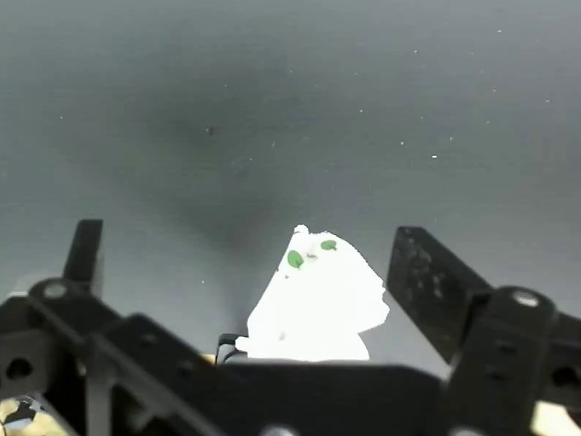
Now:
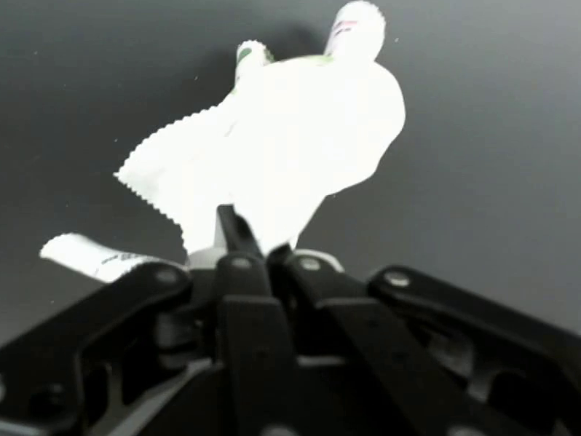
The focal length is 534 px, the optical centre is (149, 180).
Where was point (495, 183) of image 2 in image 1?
out of view
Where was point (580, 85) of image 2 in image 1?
out of view
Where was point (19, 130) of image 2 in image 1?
[290, 122]
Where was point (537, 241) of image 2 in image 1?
out of view
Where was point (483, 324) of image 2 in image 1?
on the gripper
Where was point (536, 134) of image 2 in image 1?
out of view
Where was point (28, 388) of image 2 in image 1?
on the gripper
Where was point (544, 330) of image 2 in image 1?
on the gripper
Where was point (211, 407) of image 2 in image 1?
on the gripper
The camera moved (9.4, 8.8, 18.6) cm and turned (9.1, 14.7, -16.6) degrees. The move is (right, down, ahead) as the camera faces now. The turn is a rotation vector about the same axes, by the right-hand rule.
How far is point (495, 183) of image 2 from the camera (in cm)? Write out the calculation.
Same point in image 1: out of view, so can't triangulate
Depth ≈ 38.6 cm
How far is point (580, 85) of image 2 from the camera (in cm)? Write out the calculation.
Same point in image 1: out of view, so can't triangulate
Depth ≈ 36.1 cm
